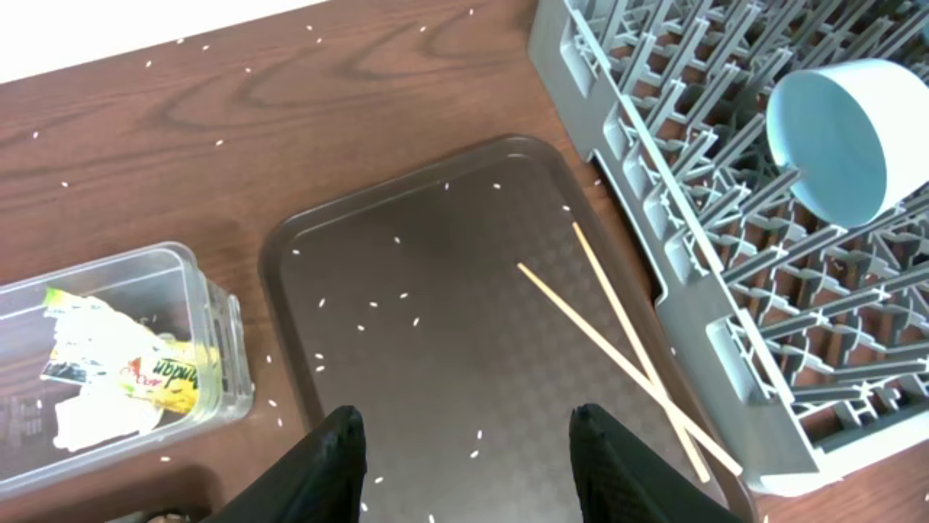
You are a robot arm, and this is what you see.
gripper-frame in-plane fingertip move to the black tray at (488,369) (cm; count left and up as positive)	(-1.7, -18.5)
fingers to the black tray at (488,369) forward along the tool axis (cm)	24.6
